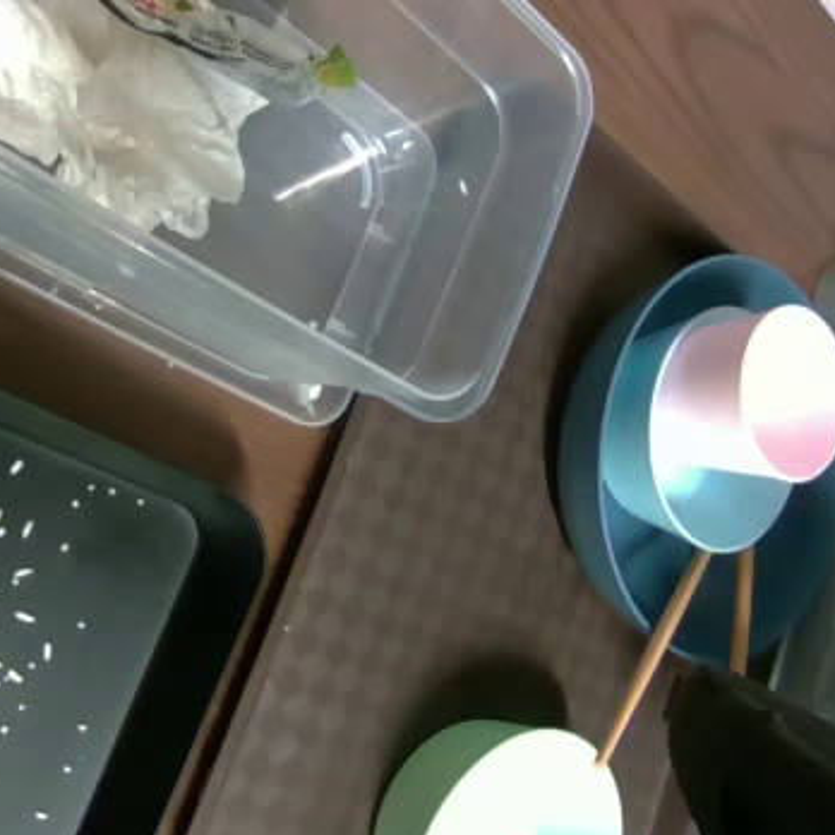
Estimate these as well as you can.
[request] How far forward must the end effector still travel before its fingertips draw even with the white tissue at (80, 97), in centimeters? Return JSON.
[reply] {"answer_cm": 18.8}
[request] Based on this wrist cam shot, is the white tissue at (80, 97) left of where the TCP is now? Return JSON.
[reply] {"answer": true}
